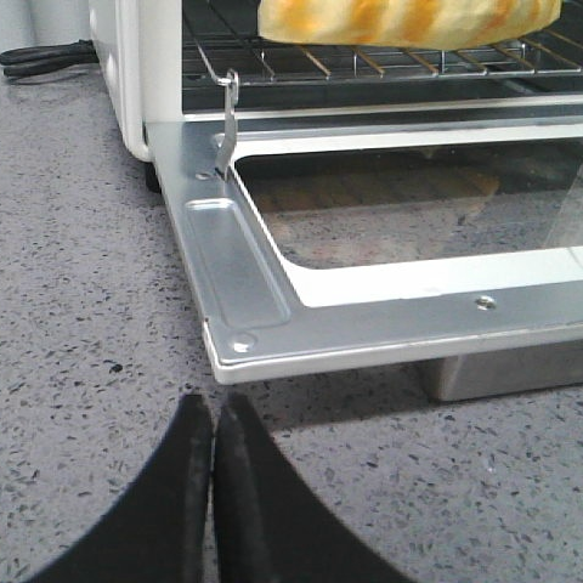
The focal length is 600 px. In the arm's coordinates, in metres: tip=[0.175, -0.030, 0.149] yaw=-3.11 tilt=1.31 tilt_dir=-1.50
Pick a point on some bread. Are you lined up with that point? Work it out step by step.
Bread: pixel (448, 24)
Where the gripper would land if it went straight down: (228, 572)
Offset right in the picture ≈ 0.099 m
Offset up in the picture ≈ 0.189 m
Picture right, in the arm's axes = (cos(yaw), sin(yaw)) = (cos(-3.11), sin(-3.11)) = (-1.000, -0.032)
Picture up, in the arm's axes = (-sin(yaw), cos(yaw)) = (0.032, -1.000)
Move = offset right × picture right + offset up × picture up = 0.099 × (-1.000, -0.032) + 0.189 × (0.032, -1.000) = (-0.093, -0.192) m
Target = tip + move = (0.175, -0.030) + (-0.093, -0.192) = (0.082, -0.222) m
Length of the move = √((-0.093)² + (-0.192)²) = 0.213 m
Lined up (within 0.02 m)? 0.213 ≥ 0.02, so no
